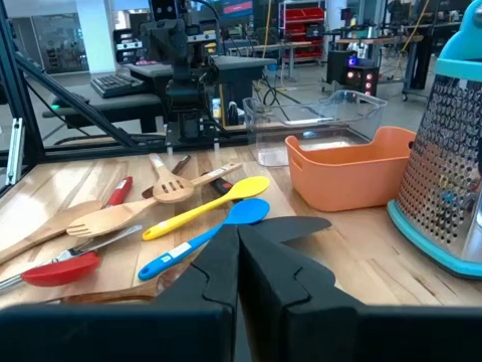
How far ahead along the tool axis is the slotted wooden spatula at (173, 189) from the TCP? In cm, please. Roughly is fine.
36 centimetres
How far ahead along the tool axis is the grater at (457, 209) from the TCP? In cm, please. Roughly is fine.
19 centimetres
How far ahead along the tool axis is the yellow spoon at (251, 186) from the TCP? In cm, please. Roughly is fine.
36 centimetres
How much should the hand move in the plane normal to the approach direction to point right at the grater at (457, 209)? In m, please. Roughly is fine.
right by 0.24 metres, down by 0.08 metres
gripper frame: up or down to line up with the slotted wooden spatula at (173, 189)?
down
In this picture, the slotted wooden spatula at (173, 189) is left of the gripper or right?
left
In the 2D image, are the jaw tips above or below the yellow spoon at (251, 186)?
below
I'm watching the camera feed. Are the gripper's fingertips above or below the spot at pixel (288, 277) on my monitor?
above
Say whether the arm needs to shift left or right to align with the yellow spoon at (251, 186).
right
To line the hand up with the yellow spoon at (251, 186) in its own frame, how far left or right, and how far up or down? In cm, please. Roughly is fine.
right by 6 centimetres, down by 12 centimetres
